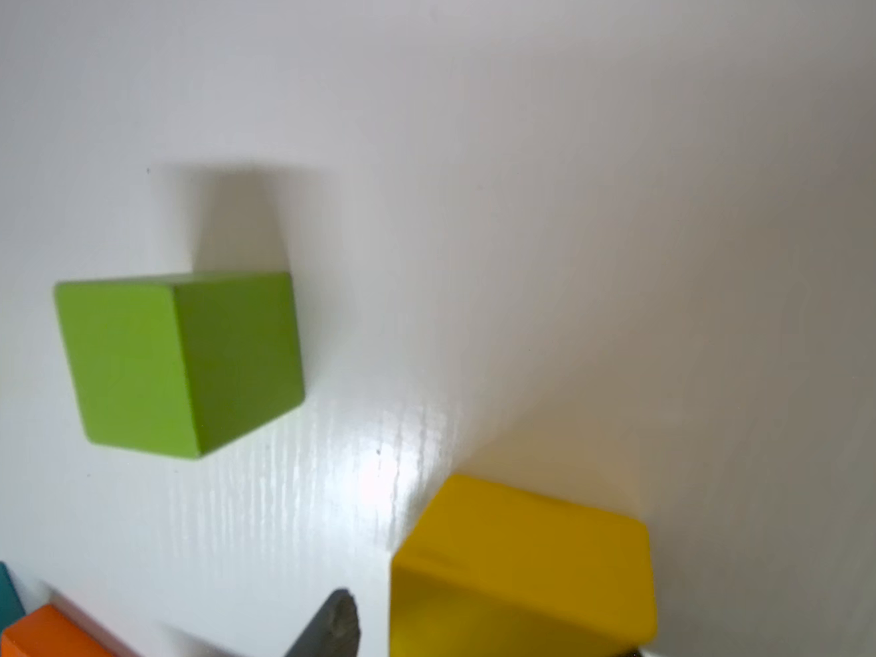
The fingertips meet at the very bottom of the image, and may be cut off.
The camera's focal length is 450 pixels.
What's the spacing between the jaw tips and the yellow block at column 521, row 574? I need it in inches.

The fingertips are 1.1 inches from the yellow block at column 521, row 574.

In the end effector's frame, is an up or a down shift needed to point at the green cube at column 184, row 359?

In gripper coordinates, the vertical direction toward the green cube at column 184, row 359 is up.

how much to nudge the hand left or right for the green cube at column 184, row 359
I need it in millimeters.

I'd say 51 millimeters left.

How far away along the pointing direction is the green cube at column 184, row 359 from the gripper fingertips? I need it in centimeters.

That'd be 1.1 centimeters.

